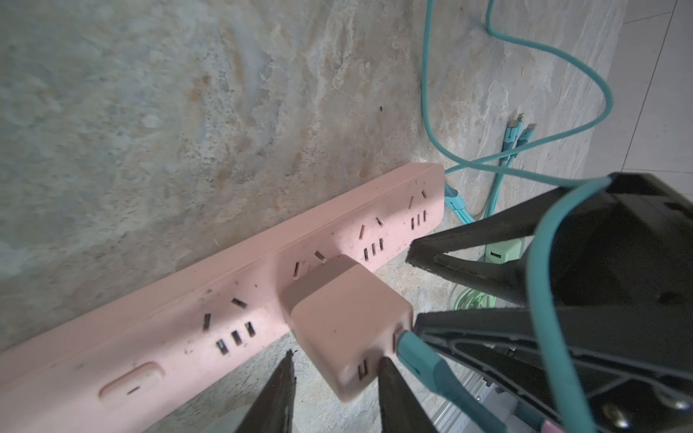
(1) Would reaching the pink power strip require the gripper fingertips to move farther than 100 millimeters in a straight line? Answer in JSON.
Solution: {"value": false}
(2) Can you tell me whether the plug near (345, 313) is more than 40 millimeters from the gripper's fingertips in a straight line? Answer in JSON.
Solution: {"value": false}
